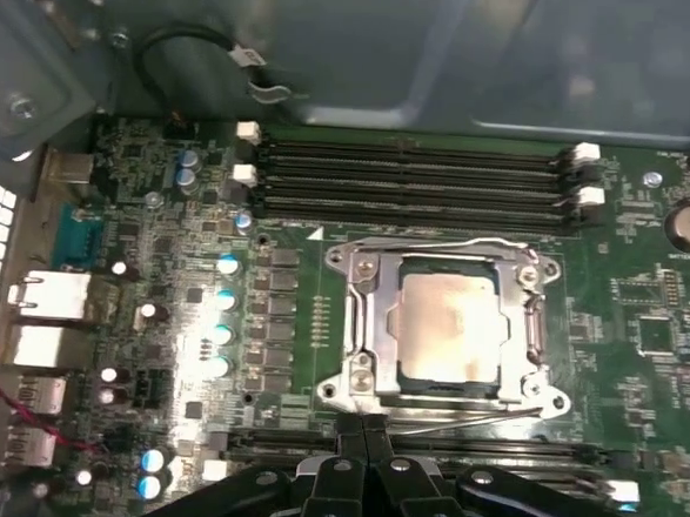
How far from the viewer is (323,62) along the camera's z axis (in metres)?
0.182

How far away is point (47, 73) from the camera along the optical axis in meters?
0.139

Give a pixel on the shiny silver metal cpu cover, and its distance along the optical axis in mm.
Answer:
(363, 320), 192 mm

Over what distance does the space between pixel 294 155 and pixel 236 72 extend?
43mm

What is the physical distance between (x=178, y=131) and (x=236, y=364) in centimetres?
11.0

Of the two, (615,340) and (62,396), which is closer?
(62,396)

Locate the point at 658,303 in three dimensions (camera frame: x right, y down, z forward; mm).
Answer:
(137, 20, 206)

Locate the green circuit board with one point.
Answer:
(640, 320)

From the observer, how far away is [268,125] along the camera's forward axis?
0.215 metres

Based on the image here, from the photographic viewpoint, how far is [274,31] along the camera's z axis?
0.165 metres

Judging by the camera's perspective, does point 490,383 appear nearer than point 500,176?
Yes

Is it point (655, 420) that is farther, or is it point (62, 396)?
point (655, 420)

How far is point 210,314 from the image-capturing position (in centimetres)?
19.3

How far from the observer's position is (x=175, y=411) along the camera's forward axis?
183mm

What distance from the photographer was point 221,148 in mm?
212

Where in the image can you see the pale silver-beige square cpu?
[446, 327]

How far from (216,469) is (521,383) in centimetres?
12.1

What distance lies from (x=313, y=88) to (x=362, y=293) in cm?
9.0

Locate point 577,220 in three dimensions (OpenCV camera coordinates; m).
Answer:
(0.099, -0.016, 0.200)

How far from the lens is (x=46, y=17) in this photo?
130mm

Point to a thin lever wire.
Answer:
(477, 421)
